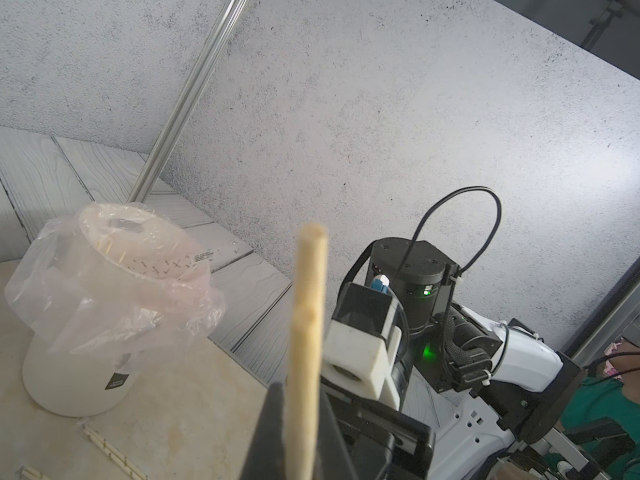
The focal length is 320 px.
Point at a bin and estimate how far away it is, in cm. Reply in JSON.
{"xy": [62, 377], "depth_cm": 42.8}
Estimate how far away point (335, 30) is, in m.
0.746
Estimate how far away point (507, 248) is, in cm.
68.2
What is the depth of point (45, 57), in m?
0.505
